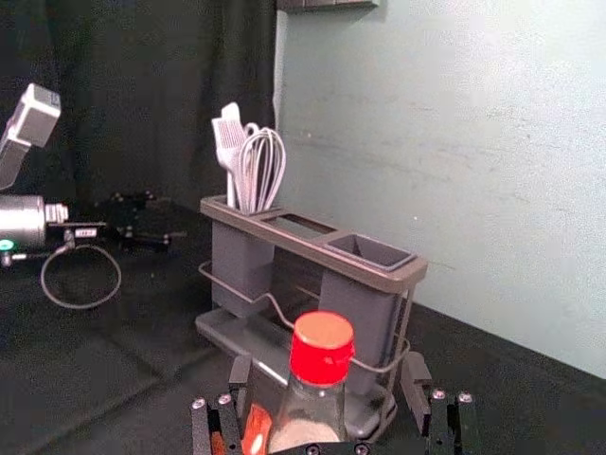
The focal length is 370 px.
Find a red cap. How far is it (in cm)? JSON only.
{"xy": [323, 336], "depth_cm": 16.9}
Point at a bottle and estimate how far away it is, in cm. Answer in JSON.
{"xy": [310, 414], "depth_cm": 16.9}
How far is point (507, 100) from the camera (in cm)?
68.8
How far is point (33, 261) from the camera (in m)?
0.558
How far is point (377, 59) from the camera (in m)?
0.824
